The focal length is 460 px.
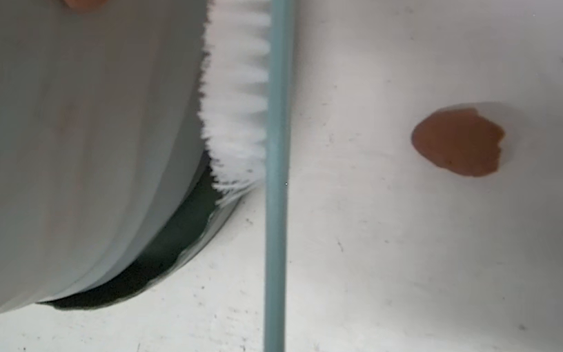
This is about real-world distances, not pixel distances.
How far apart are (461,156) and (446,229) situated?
0.079 feet

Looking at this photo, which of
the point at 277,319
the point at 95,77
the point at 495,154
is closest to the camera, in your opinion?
the point at 277,319

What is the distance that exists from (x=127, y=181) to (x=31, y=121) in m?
0.041

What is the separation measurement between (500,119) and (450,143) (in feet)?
0.057

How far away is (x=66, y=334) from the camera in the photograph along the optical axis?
243mm

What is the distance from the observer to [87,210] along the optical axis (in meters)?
0.135

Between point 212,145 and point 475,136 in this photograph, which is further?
point 475,136

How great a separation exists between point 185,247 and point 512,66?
13.1cm

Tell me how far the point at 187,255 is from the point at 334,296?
0.058 meters

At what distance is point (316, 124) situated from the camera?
184 millimetres

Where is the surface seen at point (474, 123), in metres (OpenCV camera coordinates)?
(0.063, -0.017, 0.156)

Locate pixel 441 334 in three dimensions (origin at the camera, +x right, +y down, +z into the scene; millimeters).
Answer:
(54, 49, 164)

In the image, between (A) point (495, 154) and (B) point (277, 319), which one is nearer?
(B) point (277, 319)

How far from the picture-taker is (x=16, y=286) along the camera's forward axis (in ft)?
0.438

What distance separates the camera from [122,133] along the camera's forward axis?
0.135 m

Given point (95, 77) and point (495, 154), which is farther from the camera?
point (495, 154)

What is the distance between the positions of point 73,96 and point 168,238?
78 mm

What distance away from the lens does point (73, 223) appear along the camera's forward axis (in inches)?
5.29

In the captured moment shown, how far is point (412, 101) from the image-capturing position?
168 millimetres

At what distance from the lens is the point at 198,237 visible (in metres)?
0.181

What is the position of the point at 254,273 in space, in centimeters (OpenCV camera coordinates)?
(-1.1, 3.7, 19.5)

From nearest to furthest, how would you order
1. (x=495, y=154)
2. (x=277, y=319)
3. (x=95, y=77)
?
(x=277, y=319) → (x=95, y=77) → (x=495, y=154)

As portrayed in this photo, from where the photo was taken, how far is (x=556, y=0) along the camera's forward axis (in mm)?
150
